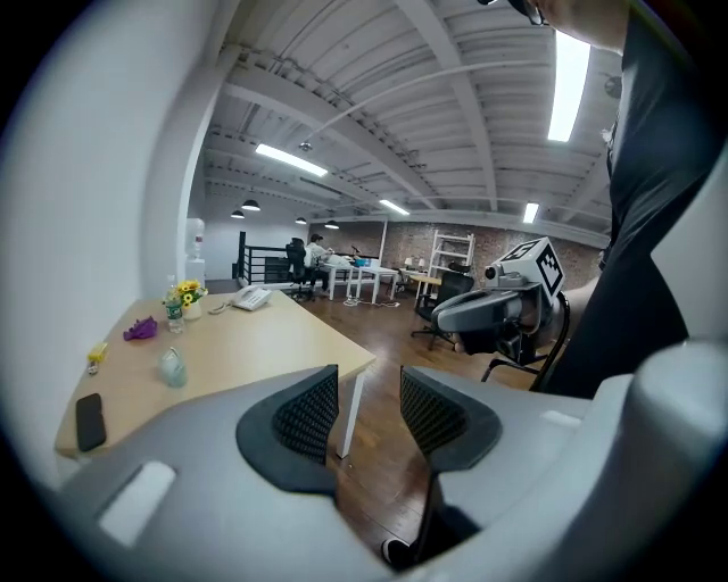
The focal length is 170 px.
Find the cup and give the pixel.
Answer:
(172, 367)

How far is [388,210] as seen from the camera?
540.4cm

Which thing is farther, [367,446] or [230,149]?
[230,149]

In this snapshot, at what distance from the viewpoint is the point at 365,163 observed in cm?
315.7

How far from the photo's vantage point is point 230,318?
69.7 centimetres

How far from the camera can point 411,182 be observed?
319.3cm

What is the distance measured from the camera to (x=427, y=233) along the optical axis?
198.38 inches

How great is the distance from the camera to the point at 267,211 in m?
5.036

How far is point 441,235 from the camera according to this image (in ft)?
15.163

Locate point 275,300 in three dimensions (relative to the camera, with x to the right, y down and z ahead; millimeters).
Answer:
(-581, 91, 1042)

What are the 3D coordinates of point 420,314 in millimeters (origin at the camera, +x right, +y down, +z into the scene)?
(757, 380, 2279)

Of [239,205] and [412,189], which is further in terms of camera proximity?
[239,205]

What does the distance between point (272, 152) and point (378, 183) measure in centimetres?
289.5

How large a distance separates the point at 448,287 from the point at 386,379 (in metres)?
1.655

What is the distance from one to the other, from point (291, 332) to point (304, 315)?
0.665 ft

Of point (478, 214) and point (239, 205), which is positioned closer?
point (478, 214)

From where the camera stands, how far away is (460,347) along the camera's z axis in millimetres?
204

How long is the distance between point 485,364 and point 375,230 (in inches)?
190.27
